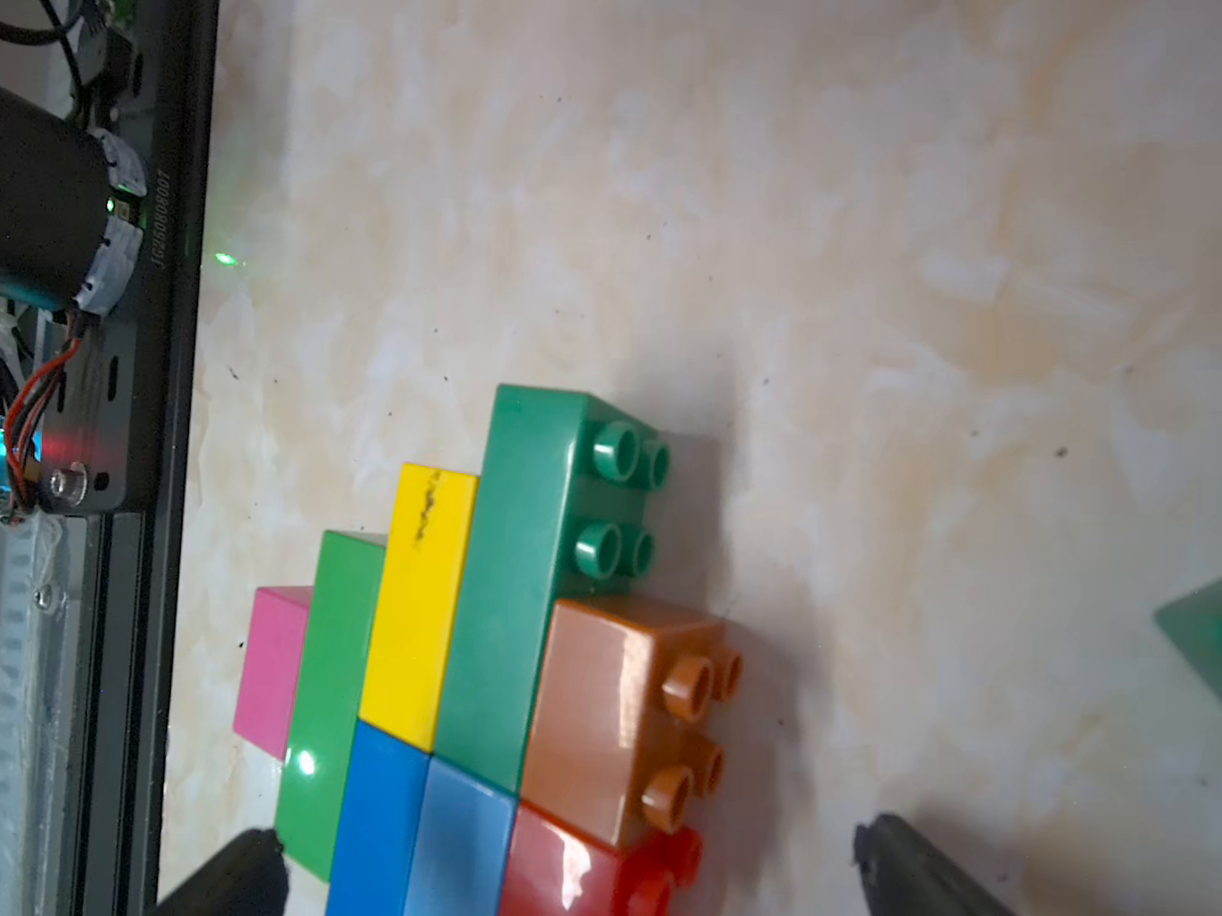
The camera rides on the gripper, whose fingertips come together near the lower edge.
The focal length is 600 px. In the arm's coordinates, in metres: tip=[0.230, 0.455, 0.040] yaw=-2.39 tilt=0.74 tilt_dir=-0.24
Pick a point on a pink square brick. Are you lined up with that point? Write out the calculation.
Pink square brick: pixel (273, 653)
Where the gripper would land if lowered vertically: (576, 863)
Error right in the image ≈ -0.072 m
Error up in the image ≈ 0.027 m
Image right, in the arm's axes = (cos(yaw), sin(yaw)) = (cos(-2.39), sin(-2.39)) = (-0.731, -0.683)
Image up, in the arm's axes = (-sin(yaw), cos(yaw)) = (0.683, -0.731)
Move = error right · image right + error up · image up = -0.072 · (-0.731, -0.683) + 0.027 · (0.683, -0.731) = (0.071, 0.029) m
Target = tip + move = (0.230, 0.455) + (0.071, 0.029) = (0.301, 0.484) m
Length of the move = √(0.071² + 0.029²) = 0.077 m
Lined up (within 0.02 m)? 0.077 ≥ 0.02, so no
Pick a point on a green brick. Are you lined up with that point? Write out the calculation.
Green brick: pixel (553, 485)
Where the gripper would land if lowered vertically: (576, 863)
Error right in the image ≈ -0.002 m
Error up in the image ≈ 0.055 m
Image right, in the arm's axes = (cos(yaw), sin(yaw)) = (cos(-2.39), sin(-2.39)) = (-0.731, -0.683)
Image up, in the arm's axes = (-sin(yaw), cos(yaw)) = (0.683, -0.731)
Move = error right · image right + error up · image up = -0.002 · (-0.731, -0.683) + 0.055 · (0.683, -0.731) = (0.039, -0.039) m
Target = tip + move = (0.230, 0.455) + (0.039, -0.039) = (0.269, 0.416) m
Length of the move = √(0.039² + (-0.039)²) = 0.055 m
Lined up (within 0.02 m)? 0.055 ≥ 0.02, so no
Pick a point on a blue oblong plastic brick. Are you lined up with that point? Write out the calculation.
Blue oblong plastic brick: pixel (386, 765)
Where the gripper would land if lowered vertically: (576, 863)
Error right in the image ≈ -0.038 m
Error up in the image ≈ 0.011 m
Image right, in the arm's axes = (cos(yaw), sin(yaw)) = (cos(-2.39), sin(-2.39)) = (-0.731, -0.683)
Image up, in the arm's axes = (-sin(yaw), cos(yaw)) = (0.683, -0.731)
Move = error right · image right + error up · image up = -0.038 · (-0.731, -0.683) + 0.011 · (0.683, -0.731) = (0.035, 0.018) m
Target = tip + move = (0.230, 0.455) + (0.035, 0.018) = (0.265, 0.473) m
Length of the move = √(0.035² + 0.018²) = 0.039 m
Lined up (within 0.02 m)? 0.039 ≥ 0.02, so no
